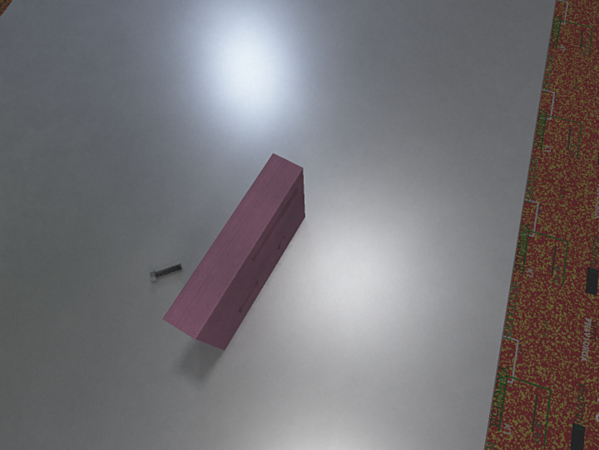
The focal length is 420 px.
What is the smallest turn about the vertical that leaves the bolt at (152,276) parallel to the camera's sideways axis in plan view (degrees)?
20

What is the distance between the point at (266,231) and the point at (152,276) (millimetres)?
149

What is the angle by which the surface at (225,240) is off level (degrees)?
0

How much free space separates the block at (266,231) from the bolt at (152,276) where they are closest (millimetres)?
50

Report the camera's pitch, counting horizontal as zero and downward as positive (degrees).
69

